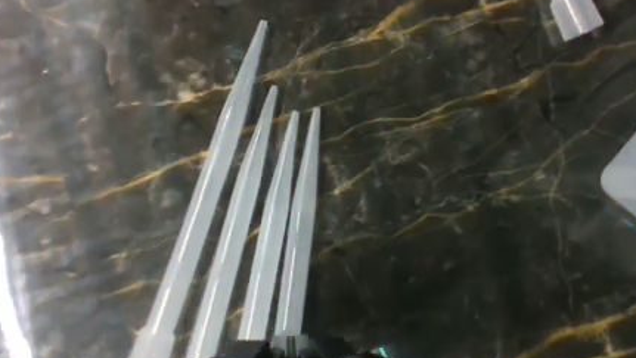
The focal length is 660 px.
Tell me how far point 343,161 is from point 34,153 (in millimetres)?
129

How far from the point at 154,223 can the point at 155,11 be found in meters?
0.088

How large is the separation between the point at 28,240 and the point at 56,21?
0.092 metres

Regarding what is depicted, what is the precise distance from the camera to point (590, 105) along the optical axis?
0.883ft

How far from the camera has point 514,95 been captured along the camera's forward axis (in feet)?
0.886

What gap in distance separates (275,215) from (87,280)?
0.271 feet

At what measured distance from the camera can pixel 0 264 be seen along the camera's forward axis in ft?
0.910

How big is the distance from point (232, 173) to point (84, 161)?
62mm

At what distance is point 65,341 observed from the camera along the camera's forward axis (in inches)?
10.89

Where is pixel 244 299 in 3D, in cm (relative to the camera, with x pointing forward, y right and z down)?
(27.3, -3.0, 4.9)

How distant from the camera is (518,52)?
0.270 m

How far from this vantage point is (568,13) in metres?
0.266

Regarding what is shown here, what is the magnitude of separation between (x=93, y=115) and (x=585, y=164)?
20.1cm

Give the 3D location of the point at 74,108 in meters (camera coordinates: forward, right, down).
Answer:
(0.275, -0.102, -0.030)

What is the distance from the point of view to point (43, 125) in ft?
0.905

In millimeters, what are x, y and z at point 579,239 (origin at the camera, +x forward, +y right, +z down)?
(270, 104, 24)

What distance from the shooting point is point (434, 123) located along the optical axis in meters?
0.271

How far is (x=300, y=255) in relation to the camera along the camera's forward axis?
273 millimetres
